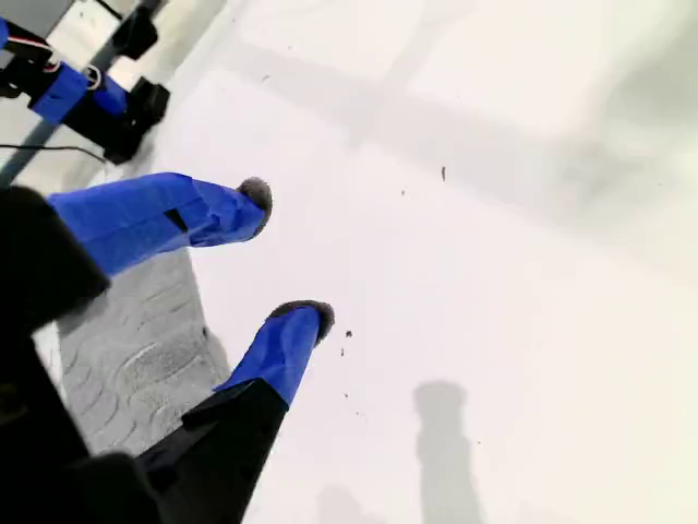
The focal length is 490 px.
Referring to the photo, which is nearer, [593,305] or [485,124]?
[593,305]

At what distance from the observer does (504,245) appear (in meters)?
0.196

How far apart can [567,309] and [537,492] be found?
0.059 m

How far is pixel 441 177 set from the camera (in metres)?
0.233

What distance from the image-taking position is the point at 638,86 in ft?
0.609

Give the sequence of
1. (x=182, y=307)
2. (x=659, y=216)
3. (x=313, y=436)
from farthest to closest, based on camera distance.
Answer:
1. (x=182, y=307)
2. (x=313, y=436)
3. (x=659, y=216)

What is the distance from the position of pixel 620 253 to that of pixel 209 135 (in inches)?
14.19

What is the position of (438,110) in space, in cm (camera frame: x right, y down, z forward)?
(4.4, -7.7, 25.2)

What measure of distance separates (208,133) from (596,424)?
15.26 inches

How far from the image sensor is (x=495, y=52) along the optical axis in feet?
0.788

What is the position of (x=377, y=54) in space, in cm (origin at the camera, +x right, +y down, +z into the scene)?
(1.6, -13.1, 31.3)

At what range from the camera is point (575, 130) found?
19.5cm

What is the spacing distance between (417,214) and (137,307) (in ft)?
0.798

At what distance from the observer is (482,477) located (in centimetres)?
16.0

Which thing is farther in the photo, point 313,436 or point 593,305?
point 313,436

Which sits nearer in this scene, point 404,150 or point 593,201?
point 593,201

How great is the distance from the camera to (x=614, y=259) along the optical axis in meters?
0.166

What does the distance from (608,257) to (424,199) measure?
0.089m

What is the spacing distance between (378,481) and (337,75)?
0.259 meters

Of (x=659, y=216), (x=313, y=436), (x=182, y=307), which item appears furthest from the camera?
(x=182, y=307)

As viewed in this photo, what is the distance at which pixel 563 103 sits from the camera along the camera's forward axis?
0.204 metres

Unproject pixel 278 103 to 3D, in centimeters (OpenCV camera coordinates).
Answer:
(-5.7, -12.0, 37.7)

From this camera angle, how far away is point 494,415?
168mm
